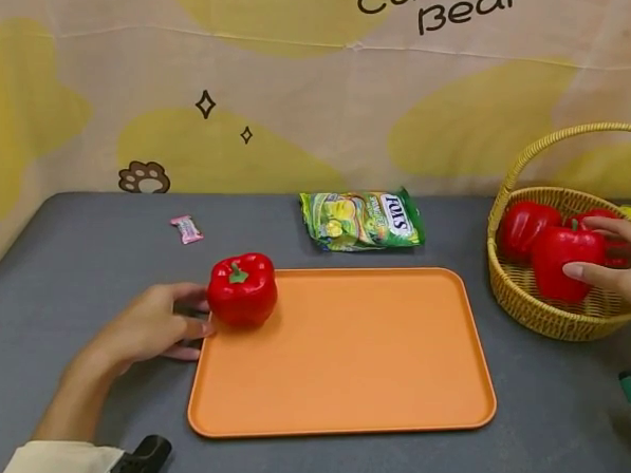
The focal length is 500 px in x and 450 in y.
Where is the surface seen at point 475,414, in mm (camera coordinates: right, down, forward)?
(161, 197, 507)

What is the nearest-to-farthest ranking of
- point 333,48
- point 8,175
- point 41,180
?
1. point 333,48
2. point 8,175
3. point 41,180

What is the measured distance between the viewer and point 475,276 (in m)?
0.64

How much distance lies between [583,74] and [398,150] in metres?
0.26

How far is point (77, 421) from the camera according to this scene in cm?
43.9

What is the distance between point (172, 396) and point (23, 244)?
348mm

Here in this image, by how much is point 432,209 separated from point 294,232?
0.21 metres

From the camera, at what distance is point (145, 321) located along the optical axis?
0.50 meters

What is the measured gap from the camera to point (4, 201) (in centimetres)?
65.9

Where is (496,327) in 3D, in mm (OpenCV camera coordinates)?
(217, 121, 593)

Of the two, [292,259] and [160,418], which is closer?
[160,418]

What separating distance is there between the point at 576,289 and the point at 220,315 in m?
0.38

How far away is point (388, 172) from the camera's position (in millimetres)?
736

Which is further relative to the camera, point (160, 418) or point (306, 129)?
point (306, 129)

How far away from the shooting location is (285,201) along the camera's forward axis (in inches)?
30.27

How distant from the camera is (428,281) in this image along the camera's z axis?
2.068 feet

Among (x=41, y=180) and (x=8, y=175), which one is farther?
(x=41, y=180)

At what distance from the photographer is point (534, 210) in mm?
628

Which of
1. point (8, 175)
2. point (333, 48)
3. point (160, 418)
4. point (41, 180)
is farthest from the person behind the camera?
point (41, 180)

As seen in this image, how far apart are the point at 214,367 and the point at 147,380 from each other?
0.07 meters

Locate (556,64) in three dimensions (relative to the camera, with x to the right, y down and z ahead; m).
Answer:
(0.301, -0.237, 0.578)

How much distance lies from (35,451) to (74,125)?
0.45m

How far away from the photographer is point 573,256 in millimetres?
498
